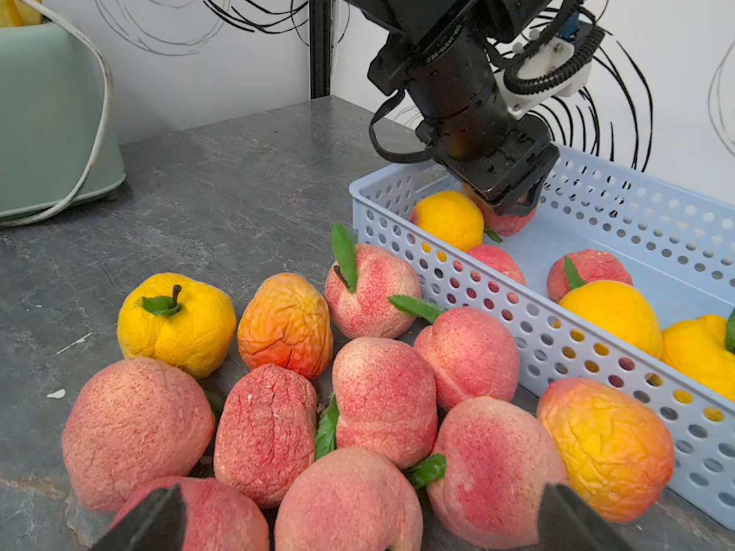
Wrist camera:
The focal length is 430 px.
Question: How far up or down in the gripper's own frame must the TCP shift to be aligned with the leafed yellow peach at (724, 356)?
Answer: down 84 millimeters

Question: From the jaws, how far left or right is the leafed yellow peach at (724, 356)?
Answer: right 231 millimeters

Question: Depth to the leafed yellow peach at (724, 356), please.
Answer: 272 millimeters

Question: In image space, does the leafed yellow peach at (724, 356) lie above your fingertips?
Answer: yes

